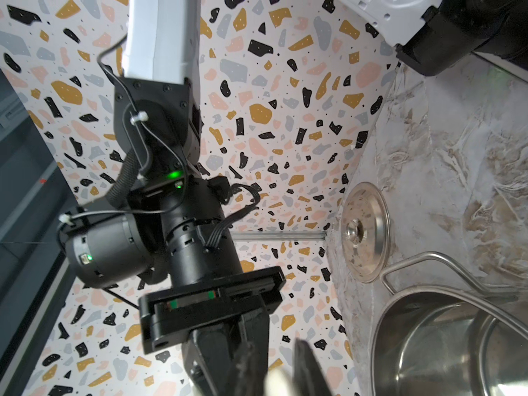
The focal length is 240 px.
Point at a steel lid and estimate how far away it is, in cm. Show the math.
Location: (365, 220)
Edge pixels: (361, 183), (370, 281)
Size in pixels = √((370 − 361)² + (281 − 183)²) = 98 px
Physical size ≈ 24.8 cm
Depth = focal length × physical size ÷ size in pixels = 240 × 24.8 ÷ 98 = 60.7 cm
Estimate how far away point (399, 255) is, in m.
0.499
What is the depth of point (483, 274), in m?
0.330
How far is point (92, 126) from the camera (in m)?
0.643
